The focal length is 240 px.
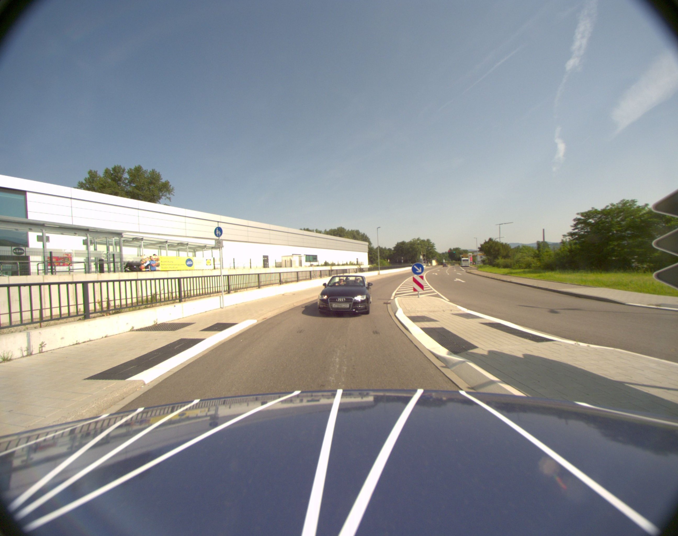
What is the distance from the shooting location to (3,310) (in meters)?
9.75

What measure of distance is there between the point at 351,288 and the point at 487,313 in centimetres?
536

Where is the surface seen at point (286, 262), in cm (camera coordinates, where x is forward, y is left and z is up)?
(3307, 748, 120)

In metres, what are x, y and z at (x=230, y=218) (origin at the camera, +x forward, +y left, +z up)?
(30.62, 14.17, 6.65)

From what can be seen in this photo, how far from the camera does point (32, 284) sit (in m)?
10.5

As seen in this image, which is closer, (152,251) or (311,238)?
(152,251)

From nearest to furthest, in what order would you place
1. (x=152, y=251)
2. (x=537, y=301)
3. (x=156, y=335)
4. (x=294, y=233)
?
(x=156, y=335)
(x=537, y=301)
(x=152, y=251)
(x=294, y=233)

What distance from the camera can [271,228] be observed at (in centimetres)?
3705

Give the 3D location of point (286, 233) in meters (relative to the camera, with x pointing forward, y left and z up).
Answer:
(40.22, 9.07, 6.33)

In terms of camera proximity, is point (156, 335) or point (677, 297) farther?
point (156, 335)

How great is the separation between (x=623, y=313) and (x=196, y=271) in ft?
80.2

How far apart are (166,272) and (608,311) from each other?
23875 mm

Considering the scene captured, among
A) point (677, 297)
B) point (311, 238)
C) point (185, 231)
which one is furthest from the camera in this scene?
point (311, 238)

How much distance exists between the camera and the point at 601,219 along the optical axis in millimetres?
23993

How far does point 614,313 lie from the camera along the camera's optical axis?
861cm

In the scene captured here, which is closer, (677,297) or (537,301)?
(677,297)

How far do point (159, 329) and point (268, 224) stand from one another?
31.4m

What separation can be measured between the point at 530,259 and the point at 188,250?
45.6 m

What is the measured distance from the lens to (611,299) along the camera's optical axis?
36.3 feet

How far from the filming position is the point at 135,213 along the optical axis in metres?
22.0

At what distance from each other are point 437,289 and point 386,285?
5.41m

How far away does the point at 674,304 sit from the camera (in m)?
2.91

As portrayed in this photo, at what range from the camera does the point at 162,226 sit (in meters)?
24.0
